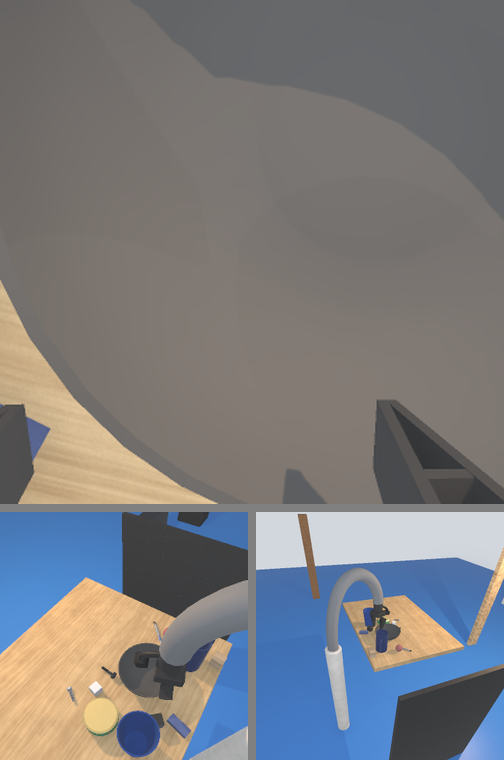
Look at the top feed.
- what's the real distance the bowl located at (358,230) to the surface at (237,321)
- around 0.038 m
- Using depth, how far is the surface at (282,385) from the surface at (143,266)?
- around 0.044 m
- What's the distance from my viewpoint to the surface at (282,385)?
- around 0.129 m
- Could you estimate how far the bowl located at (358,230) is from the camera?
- around 0.135 m
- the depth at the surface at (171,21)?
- around 0.111 m
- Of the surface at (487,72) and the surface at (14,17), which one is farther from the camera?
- the surface at (487,72)
